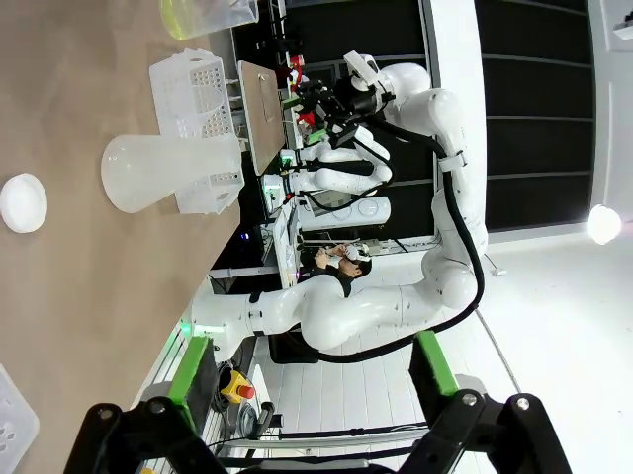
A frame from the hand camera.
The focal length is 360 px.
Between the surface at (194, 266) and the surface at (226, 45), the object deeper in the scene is the surface at (226, 45).
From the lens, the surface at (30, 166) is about 0.26 m away.
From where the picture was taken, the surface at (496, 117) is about 3.88 m away.
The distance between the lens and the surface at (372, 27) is 3.66 m.
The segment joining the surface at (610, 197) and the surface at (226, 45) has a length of 5.57 m.
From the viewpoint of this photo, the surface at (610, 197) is 3.94 m away.
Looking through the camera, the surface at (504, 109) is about 3.83 m away.
